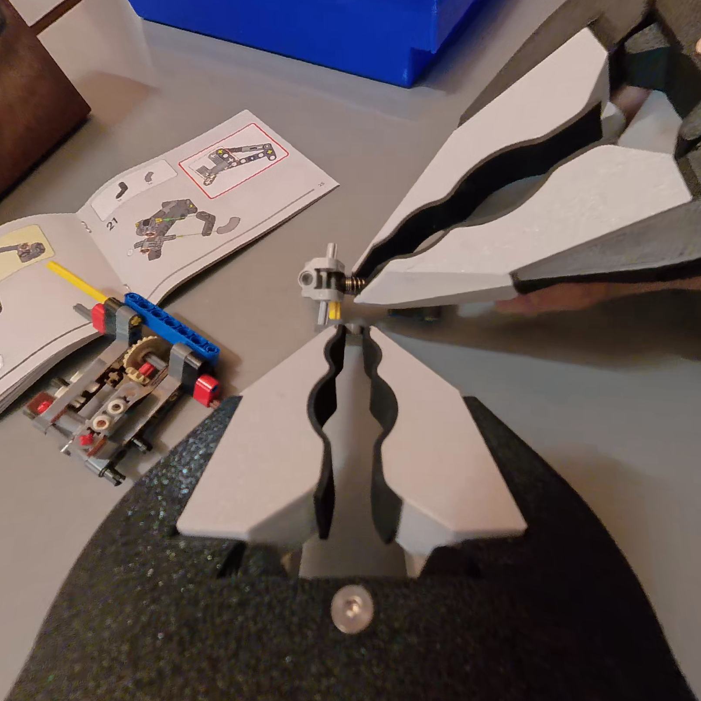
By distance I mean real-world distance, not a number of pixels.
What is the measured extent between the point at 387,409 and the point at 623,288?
3.28 inches

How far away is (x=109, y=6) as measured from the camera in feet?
1.115

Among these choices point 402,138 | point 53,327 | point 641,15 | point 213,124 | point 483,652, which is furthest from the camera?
point 213,124

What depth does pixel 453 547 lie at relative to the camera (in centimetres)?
6.0

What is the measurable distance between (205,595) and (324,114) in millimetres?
277

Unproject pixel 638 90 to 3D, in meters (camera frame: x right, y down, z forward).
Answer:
(0.085, -0.076, 0.107)

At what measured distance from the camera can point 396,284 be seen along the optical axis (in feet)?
0.423

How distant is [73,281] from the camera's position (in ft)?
0.557

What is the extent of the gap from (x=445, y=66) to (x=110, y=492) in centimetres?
32.8

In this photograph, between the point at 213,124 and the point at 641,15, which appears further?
the point at 213,124

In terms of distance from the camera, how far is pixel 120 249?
0.692 feet

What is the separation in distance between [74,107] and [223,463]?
0.315m

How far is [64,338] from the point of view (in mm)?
176

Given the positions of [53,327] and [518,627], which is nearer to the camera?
[518,627]

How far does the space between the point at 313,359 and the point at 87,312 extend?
137 mm

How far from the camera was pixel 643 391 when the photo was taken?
0.150 m

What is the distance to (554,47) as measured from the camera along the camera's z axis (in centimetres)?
10.8

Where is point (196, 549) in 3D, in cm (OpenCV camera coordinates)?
(-2.7, 3.5, 6.0)

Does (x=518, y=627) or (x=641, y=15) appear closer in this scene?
(x=518, y=627)

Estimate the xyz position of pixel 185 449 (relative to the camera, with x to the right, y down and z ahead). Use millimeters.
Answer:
(-38, 23, 80)

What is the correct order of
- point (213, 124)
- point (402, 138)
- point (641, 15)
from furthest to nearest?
point (213, 124) → point (402, 138) → point (641, 15)

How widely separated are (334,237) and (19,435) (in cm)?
18.9

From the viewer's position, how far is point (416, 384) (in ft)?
0.331
